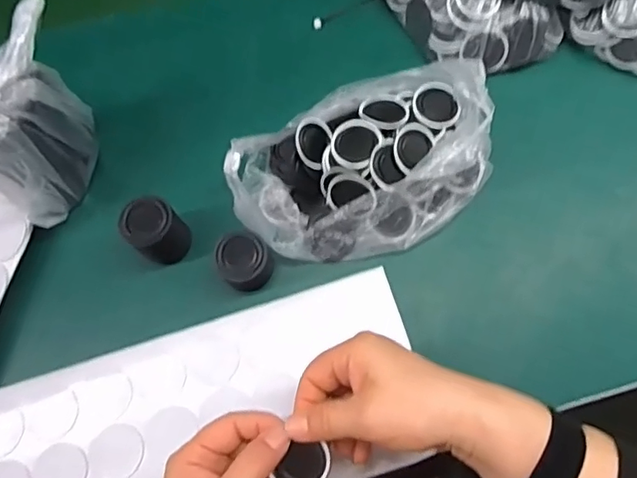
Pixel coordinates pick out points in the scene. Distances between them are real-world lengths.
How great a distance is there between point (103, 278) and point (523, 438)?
32.1 centimetres

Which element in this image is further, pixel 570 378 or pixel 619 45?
pixel 619 45

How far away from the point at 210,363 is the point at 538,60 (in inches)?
14.70

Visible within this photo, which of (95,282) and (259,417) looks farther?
(95,282)

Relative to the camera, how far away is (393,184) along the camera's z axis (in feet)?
1.326

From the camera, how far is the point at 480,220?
0.430m

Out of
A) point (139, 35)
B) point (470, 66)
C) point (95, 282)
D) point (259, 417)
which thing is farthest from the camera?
point (139, 35)

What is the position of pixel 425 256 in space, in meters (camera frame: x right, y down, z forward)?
(0.086, 0.014, 0.423)

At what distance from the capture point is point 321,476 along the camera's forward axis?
327mm

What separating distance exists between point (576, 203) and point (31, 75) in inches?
16.42

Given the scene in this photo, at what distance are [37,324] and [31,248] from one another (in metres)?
0.060

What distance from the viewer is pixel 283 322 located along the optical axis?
16.38 inches

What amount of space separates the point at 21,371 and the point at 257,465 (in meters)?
0.218

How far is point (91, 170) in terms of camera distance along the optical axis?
468mm

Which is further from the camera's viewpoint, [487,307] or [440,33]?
[440,33]

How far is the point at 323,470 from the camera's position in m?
0.327

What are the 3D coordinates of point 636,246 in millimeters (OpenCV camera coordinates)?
(252, 6, 417)

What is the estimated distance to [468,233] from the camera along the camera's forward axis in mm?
426

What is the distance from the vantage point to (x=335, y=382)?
33.5 centimetres

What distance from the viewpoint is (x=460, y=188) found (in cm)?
42.3

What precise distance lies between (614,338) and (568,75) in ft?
0.748

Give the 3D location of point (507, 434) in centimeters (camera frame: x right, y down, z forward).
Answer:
(10.4, 10.7, 29.4)

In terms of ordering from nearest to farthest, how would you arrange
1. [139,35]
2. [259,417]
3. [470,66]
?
[259,417] < [470,66] < [139,35]
